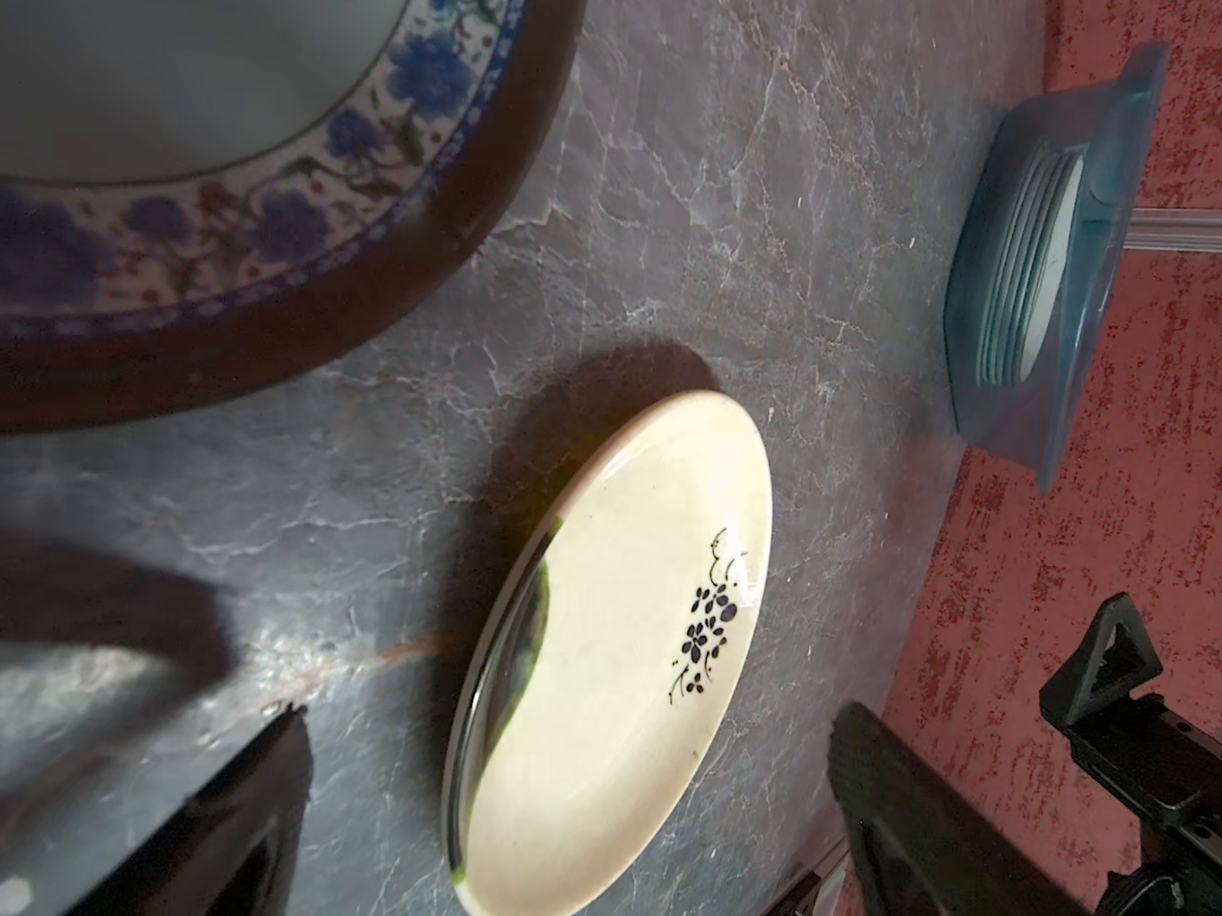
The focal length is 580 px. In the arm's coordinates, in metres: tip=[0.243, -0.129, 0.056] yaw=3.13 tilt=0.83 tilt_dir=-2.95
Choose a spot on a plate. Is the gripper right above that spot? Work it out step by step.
Plate: pixel (608, 660)
Where the gripper would land: (398, 608)
Error right in the picture ≈ 0.070 m
Error up in the picture ≈ -0.054 m
Picture right, in the arm's axes = (cos(yaw), sin(yaw)) = (cos(3.13), sin(3.13)) = (-1.000, 0.012)
Picture up, in the arm's axes = (-sin(yaw), cos(yaw)) = (-0.012, -1.000)
Move = error right × picture right + error up × picture up = 0.070 × (-1.000, 0.012) + (-0.054) × (-0.012, -1.000) = (-0.069, 0.055) m
New position = tip + move = (0.243, -0.129) + (-0.069, 0.055) = (0.174, -0.074) m
Distance to move = √((-0.069)² + 0.055²) = 0.088 m
Lined up (within 0.02 m)? 0.088 ≥ 0.02, so no
